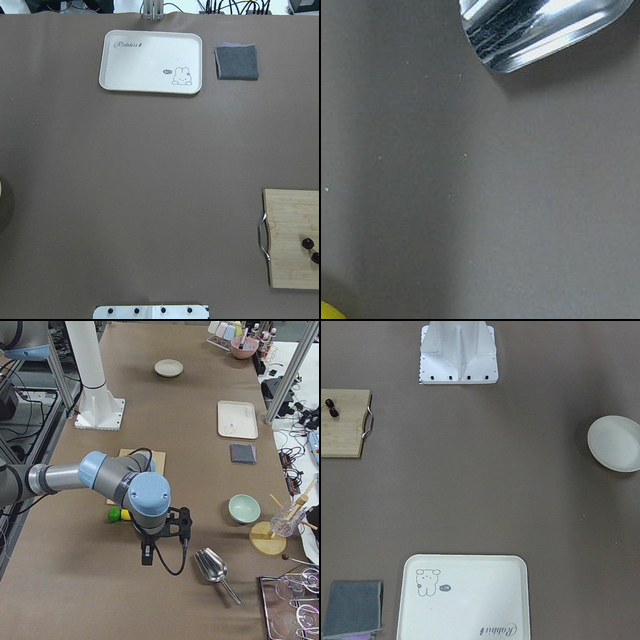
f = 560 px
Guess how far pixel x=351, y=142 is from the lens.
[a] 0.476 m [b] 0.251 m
[a]
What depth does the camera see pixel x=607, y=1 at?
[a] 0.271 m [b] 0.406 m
[b]
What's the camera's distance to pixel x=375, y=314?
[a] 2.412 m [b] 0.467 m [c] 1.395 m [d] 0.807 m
[b]
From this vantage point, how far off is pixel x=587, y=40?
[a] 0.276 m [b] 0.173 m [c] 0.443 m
[c]
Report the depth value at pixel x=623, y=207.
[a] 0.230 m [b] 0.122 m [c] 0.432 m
[c]
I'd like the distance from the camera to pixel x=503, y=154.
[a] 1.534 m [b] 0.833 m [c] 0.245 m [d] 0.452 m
[d]
